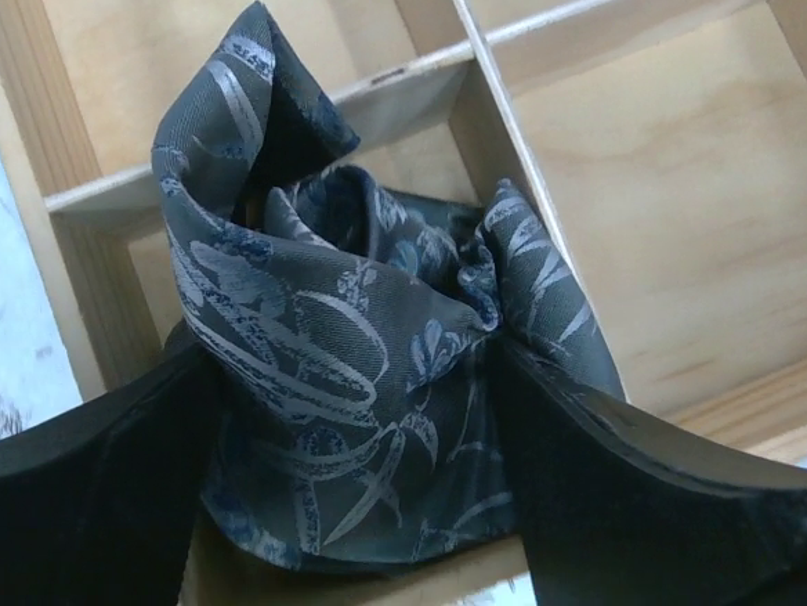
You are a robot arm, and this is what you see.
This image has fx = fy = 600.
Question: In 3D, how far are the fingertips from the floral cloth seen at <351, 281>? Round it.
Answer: 0.05 metres.

